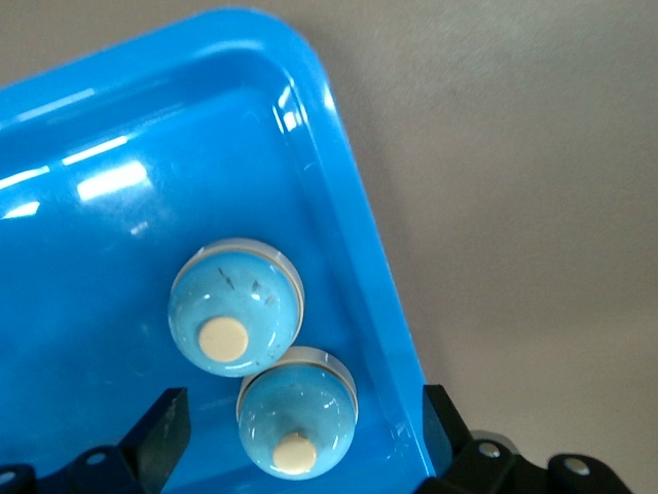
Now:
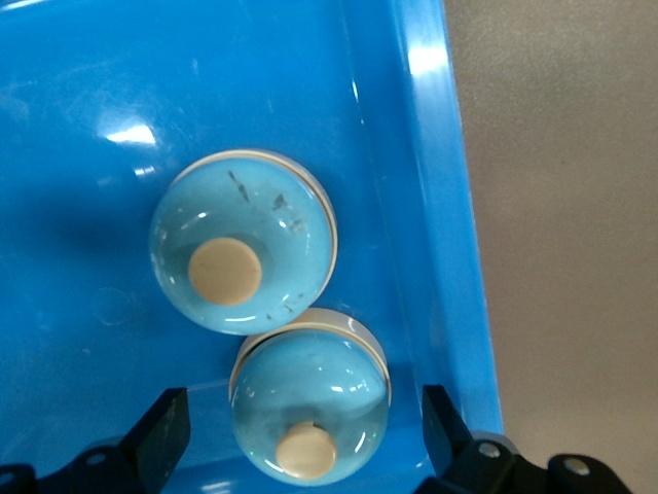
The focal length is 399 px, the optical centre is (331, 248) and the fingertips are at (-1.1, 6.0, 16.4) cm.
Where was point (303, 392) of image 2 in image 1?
[290, 412]
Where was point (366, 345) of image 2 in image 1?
[334, 372]
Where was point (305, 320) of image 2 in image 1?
[287, 358]
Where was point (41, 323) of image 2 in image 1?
[89, 378]
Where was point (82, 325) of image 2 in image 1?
[121, 377]
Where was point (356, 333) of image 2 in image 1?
[326, 364]
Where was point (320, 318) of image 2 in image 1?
[298, 355]
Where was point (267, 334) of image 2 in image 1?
[260, 372]
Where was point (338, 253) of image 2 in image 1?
[305, 305]
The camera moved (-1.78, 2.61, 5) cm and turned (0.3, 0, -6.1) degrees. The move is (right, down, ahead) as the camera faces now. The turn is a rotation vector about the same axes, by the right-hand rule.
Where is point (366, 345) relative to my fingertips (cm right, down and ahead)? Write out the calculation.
Same point in image 1: (334, 372)
Lens distortion: small
Without the rotation = (334, 372) rotated by (-0.3, 0, 6.1) degrees = (321, 374)
Shift in x = 321 − 366 = -45 px
Pixels from centre = 321 − 331 = -10 px
Depth = (focal length × move right − pixels from centre × move ahead) / shift = (399 × (-1.78) − (-10) × 5) / (-45) = (-710.22 − (-50)) / (-45) = -660.22 / (-45) = 14.7 cm
Right of the camera = (x − centre x) × depth / focal length = (366 − 331) × 14.7 / 399 = 1.3 cm
Down from the camera = (y − centre y) × depth / focal length = (345 − 248) × 14.7 / 399 = 3.6 cm
Offset = (right, down, depth) − fingertips = (1.3, 3.6, 14.7) − (-1.1, 6.0, 16.4) = (2.4, -2.4, -1.7) cm
Would the fingertips close on that exact spot? no
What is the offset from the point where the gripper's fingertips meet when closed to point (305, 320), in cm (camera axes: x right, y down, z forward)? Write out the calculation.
Same point in image 1: (287, 358)
Lens distortion: small
Without the rotation = (287, 358) rotated by (-0.3, 0, 6.1) degrees = (275, 355)
Shift in y = 355 − 320 = 35 px
Pixels from centre = 355 − 248 = 107 px
Depth = (focal length × move down − pixels from centre × move ahead) / shift = (399 × 2.61 − 107 × 5) / 35 = (1041.39 − 535) / 35 = 506.39 / 35 = 14.5 cm
Right of the camera = (x − centre x) × depth / focal length = (305 − 331) × 14.5 / 399 = -0.9 cm
Down from the camera = (y − centre y) × depth / focal length = (320 − 248) × 14.5 / 399 = 2.6 cm
Offset = (right, down, depth) − fingertips = (-0.9, 2.6, 14.5) − (-1.1, 6.0, 16.4) = (0.2, -3.4, -1.9) cm
Would the fingertips close on that exact spot? no
